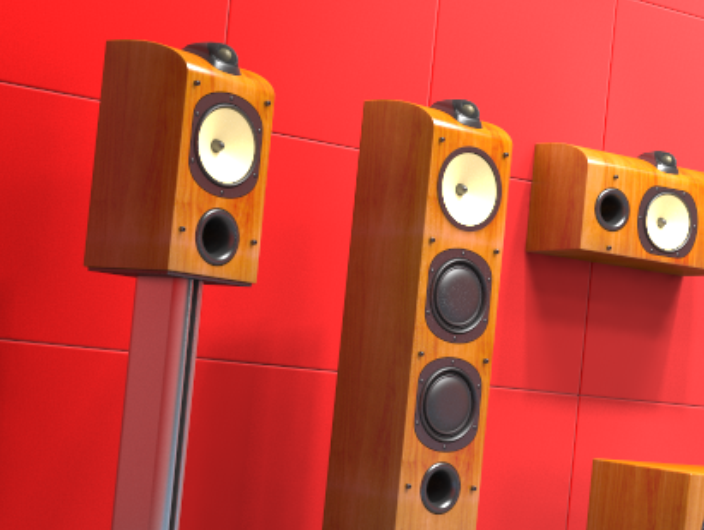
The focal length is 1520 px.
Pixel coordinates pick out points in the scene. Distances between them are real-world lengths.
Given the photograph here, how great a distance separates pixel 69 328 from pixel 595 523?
1215 mm

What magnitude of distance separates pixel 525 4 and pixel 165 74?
4.09 ft

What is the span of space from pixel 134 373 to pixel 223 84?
53cm

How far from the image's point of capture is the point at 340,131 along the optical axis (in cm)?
343

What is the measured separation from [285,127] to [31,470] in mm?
901

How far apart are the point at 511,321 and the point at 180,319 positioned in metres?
1.13

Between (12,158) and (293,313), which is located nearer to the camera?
(12,158)

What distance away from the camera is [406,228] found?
9.54 feet

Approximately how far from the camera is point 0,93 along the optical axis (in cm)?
310

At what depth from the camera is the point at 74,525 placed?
3139 millimetres

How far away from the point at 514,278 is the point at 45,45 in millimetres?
1195

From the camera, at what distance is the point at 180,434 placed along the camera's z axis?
2.72 meters

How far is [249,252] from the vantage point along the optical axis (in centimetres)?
276

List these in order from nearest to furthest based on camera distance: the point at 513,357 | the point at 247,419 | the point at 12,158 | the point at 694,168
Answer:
the point at 12,158
the point at 247,419
the point at 513,357
the point at 694,168

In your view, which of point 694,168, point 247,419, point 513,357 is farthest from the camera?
point 694,168

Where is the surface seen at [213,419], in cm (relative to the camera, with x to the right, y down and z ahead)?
(-29, 33, 328)

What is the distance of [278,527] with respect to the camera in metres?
3.34

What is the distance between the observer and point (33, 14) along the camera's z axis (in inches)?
123

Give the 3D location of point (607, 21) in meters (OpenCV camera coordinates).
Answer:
(0.63, -0.60, 3.76)

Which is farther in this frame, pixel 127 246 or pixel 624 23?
pixel 624 23

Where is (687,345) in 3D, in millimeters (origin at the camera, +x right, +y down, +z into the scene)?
(866, 206, 3862)

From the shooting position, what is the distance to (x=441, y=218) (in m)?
2.89

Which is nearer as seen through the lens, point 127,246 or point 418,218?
point 127,246
